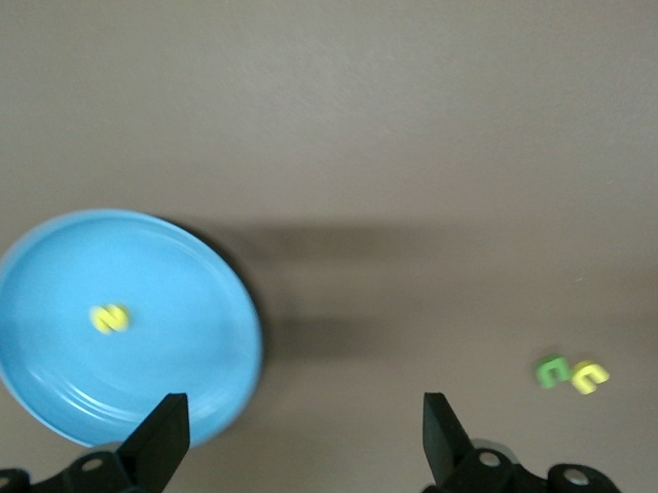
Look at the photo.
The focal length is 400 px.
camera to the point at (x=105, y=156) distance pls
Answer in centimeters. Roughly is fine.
Approximately 29cm.

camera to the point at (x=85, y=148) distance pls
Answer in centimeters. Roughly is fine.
Approximately 29cm.

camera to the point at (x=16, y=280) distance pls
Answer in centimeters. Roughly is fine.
Approximately 29cm.

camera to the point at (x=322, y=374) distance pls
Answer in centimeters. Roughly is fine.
Approximately 34cm.

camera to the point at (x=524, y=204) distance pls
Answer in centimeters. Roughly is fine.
Approximately 31cm.

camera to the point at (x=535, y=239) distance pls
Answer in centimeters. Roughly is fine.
Approximately 31cm.

